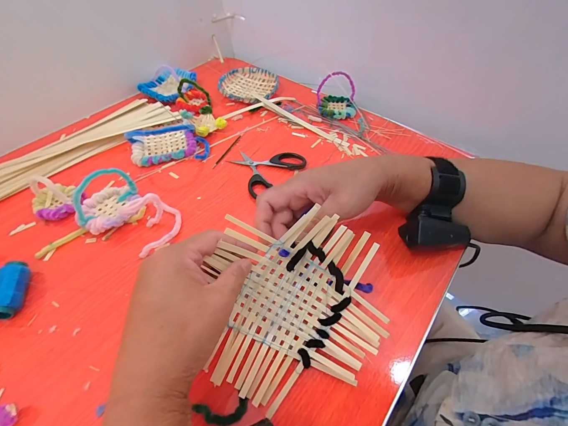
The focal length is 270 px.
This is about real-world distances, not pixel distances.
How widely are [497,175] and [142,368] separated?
1.156ft

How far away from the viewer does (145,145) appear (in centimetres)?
41.5

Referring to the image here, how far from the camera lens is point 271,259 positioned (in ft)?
0.812

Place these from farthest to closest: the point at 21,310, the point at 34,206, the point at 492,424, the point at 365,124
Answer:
the point at 365,124, the point at 34,206, the point at 21,310, the point at 492,424

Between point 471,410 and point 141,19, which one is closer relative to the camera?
point 471,410

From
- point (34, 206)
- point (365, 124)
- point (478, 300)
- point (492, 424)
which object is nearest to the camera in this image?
point (492, 424)

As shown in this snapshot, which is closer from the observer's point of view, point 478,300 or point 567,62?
point 567,62

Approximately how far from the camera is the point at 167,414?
0.149m

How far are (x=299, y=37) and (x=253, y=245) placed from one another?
544 mm

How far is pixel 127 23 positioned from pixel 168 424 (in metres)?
0.701

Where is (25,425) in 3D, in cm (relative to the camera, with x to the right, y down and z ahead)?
(-20.8, 17.1, 21.8)

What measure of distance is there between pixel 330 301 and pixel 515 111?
0.444 m

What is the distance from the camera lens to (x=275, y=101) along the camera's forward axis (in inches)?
18.82

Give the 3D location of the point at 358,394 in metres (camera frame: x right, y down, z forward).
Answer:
(0.064, 0.154, 0.230)

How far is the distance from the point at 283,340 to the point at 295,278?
0.179ft

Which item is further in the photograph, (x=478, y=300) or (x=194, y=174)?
(x=478, y=300)

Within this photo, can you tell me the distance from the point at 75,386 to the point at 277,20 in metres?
0.653

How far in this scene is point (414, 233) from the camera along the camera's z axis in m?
0.279

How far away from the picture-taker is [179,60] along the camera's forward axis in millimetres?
616

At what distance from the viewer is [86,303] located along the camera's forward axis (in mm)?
274

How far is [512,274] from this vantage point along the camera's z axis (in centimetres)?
53.1

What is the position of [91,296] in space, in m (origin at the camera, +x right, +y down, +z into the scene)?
(-0.196, 0.085, 0.278)

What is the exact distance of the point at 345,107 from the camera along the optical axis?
47.9cm
